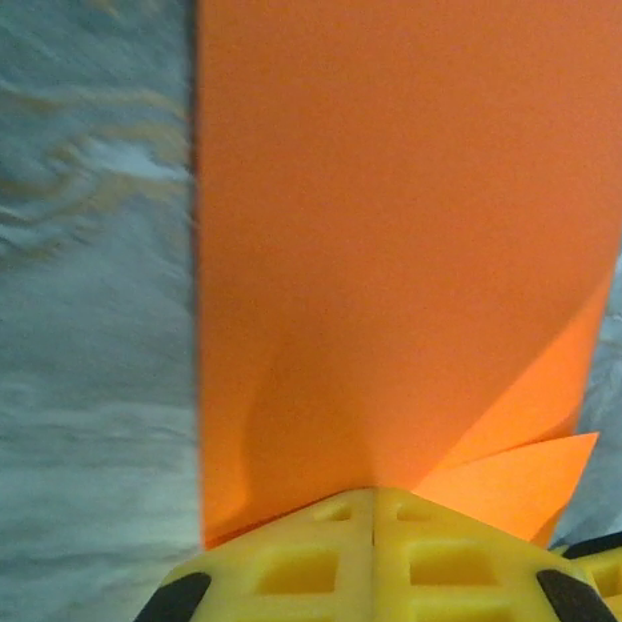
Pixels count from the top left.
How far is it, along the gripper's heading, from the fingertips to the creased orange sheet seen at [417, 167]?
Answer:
0.6 in
